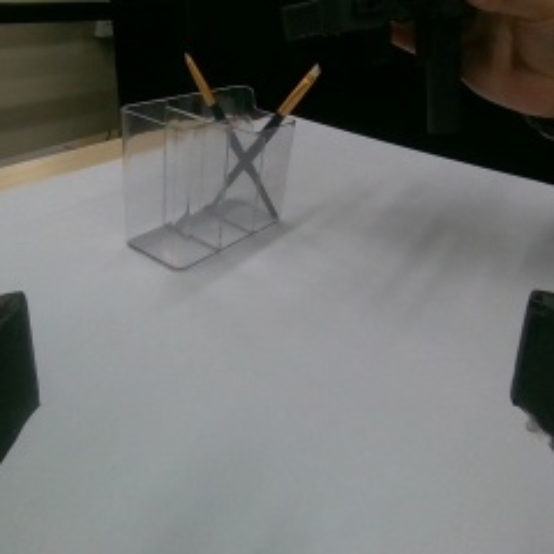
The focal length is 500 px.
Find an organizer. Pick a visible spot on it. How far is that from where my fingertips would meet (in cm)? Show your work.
Where the fingertips would meet: at (267, 310), depth ≈ 11.4 cm
Organizer: at (208, 174), depth ≈ 32.7 cm
Ahead = object depth - fingertip depth = 32.7 - 11.4 = 21.3 cm
Right of the fingertips ≈ -2.0 cm
Down from the fingertips ≈ -7.5 cm
Straight-line distance = sqrt(ahead^2 + right^2 + down^2) = sqrt(21.3^2 + (-2.0)^2 + (-7.5)^2) = 22.7 cm
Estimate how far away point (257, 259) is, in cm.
37.2
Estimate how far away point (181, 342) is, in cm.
28.5
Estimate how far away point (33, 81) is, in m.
1.633
